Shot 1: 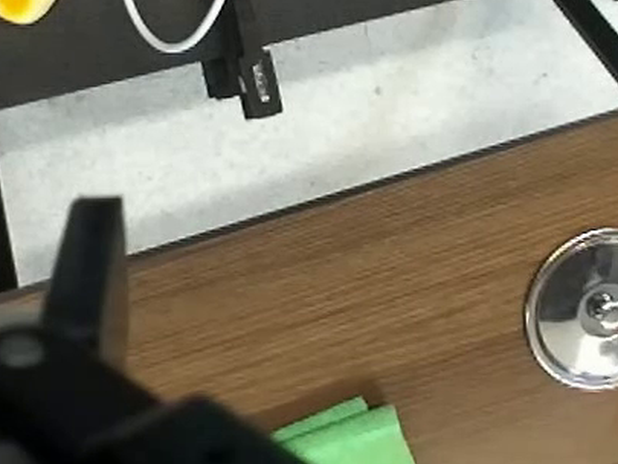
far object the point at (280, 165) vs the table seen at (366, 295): the point at (280, 165)
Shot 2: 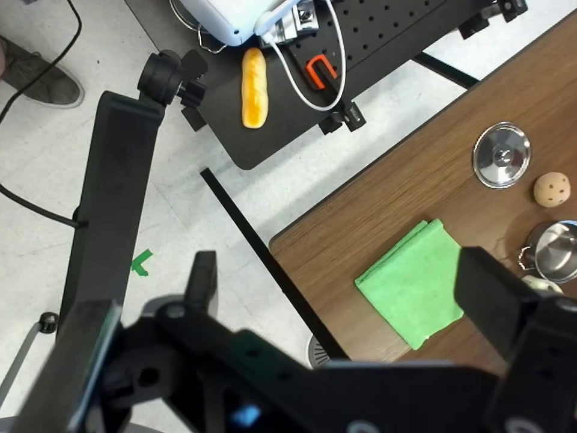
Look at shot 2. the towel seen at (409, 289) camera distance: 27 in
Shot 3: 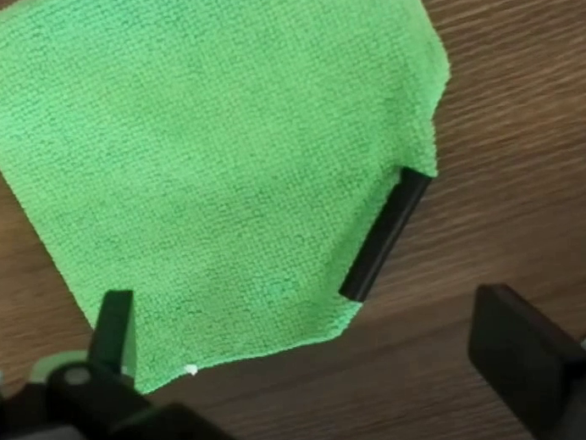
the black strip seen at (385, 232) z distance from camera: 9 in
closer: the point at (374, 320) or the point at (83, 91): the point at (83, 91)
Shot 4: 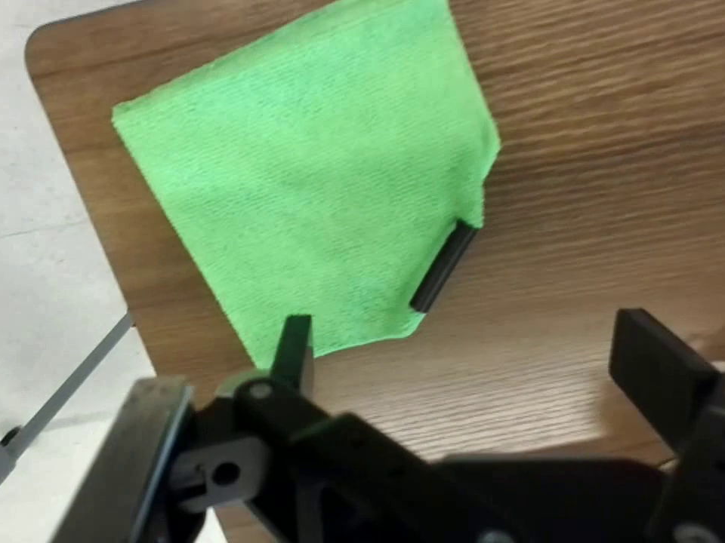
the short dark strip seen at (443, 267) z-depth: 11 in
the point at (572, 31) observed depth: 10 in
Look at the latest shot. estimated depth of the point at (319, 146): 10 in
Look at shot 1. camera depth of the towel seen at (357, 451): 26 in
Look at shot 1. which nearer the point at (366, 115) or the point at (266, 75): the point at (266, 75)
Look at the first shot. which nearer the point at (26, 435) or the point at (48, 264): the point at (26, 435)
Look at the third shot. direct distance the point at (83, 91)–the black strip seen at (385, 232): 5 in
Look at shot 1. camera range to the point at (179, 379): 25 in
